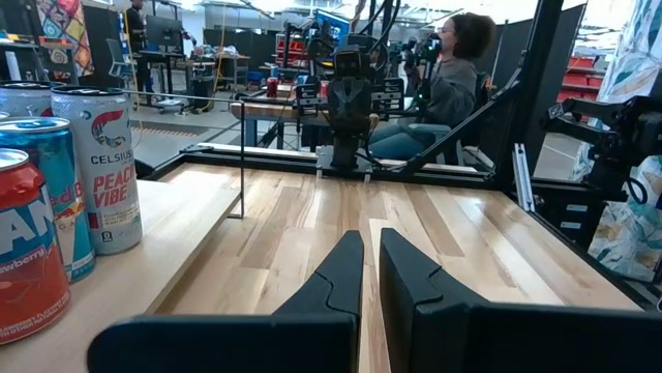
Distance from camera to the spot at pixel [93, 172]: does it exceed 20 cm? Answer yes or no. Yes.
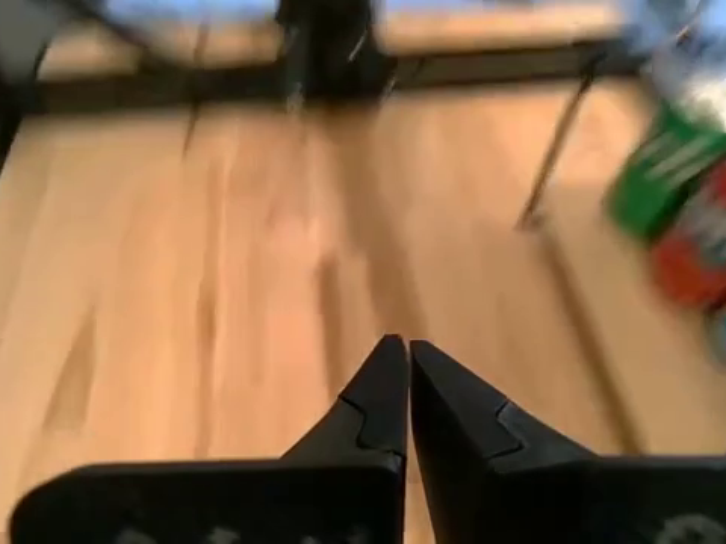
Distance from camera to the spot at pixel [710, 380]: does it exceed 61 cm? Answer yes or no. No.
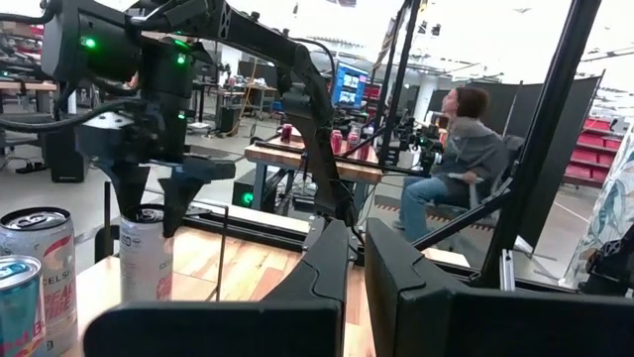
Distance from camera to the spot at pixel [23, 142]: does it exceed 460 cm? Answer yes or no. No.
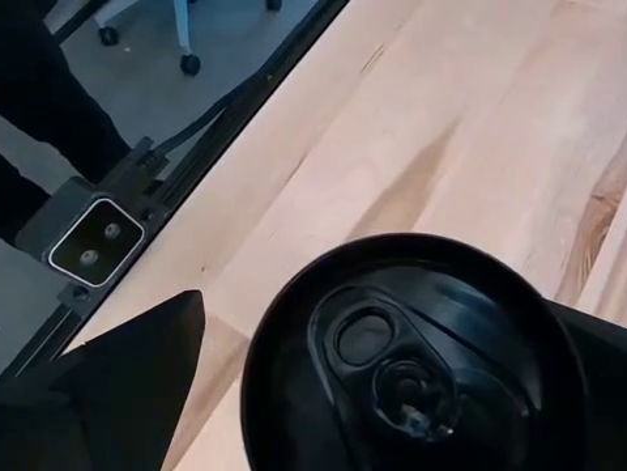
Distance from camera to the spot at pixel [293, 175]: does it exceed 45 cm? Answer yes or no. No.
